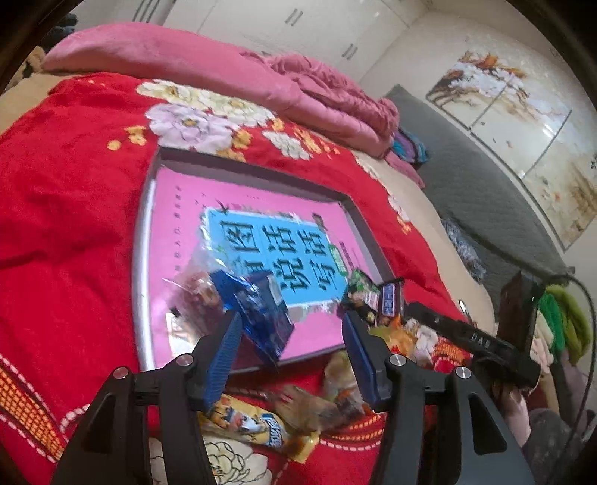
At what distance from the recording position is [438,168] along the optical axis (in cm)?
134.4

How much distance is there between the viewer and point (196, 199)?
224 millimetres

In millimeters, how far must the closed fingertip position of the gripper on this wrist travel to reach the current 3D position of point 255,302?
25

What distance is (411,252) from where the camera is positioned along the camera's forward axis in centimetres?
44.3

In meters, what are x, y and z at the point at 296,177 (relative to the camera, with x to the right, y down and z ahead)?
(0.003, -0.110, 0.312)

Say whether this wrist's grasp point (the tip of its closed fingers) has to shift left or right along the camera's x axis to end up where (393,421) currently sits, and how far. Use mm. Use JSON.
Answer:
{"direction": "right", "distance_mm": 28}

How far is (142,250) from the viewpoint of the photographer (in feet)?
0.51

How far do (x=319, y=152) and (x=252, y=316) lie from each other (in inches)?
17.91

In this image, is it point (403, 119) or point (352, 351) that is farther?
point (403, 119)

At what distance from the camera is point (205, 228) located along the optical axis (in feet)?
0.69

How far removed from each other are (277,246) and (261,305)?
0.390 feet

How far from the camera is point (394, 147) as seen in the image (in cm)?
130.4

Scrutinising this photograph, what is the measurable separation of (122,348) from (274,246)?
0.590 ft

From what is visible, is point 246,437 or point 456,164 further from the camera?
point 456,164

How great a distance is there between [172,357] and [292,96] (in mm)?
678

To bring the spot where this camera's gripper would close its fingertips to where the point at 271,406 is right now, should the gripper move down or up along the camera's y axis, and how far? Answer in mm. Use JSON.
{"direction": "down", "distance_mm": 76}

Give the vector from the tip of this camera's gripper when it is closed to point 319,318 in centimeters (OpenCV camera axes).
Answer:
(2.6, 2.8, 9.4)

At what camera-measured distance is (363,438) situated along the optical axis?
16.1 centimetres

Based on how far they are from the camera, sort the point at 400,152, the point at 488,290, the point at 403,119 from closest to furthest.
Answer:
the point at 488,290
the point at 400,152
the point at 403,119

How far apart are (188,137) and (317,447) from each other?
1.290 feet

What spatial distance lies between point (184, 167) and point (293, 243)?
6.17 inches

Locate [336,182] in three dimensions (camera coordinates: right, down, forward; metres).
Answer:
(0.082, -0.139, 0.420)

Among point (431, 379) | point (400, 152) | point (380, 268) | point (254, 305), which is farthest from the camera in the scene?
point (400, 152)

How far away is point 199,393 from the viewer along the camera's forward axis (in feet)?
0.20

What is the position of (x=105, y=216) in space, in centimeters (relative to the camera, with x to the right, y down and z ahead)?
(-16.3, -3.4, 14.7)

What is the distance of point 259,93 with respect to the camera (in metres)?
0.49
